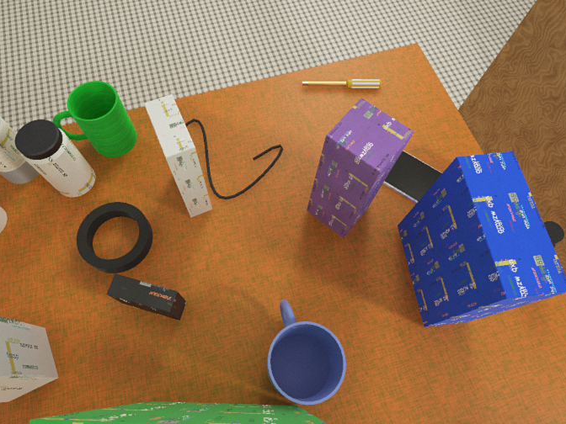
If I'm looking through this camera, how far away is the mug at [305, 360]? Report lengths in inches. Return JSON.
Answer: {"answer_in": 21.4}
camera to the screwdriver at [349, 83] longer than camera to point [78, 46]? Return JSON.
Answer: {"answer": false}
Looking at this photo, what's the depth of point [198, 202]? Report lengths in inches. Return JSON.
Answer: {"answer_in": 23.1}
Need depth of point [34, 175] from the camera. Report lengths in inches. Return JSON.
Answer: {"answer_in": 24.9}
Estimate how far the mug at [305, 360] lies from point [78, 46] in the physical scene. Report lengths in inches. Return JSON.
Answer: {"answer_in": 64.1}
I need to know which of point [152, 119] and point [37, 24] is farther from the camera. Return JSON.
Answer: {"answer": "point [37, 24]"}
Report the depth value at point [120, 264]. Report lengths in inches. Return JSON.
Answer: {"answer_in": 22.2}
